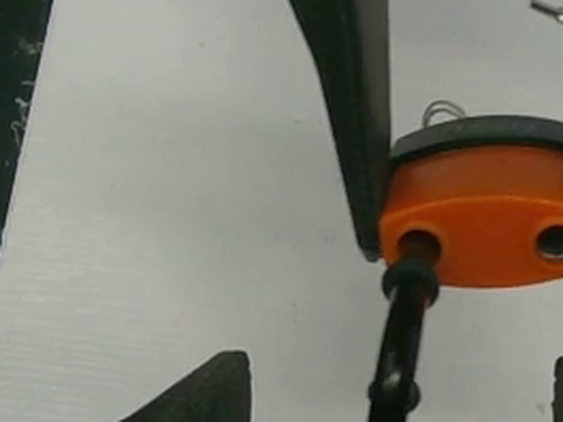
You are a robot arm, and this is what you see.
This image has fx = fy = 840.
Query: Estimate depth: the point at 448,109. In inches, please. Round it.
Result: Estimated at 16 in.
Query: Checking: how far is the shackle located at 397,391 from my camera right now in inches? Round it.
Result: It's roughly 5 in from the lens.
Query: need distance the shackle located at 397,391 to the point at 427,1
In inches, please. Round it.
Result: About 14 in apart.
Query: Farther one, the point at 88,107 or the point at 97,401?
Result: The point at 88,107 sits farther back.
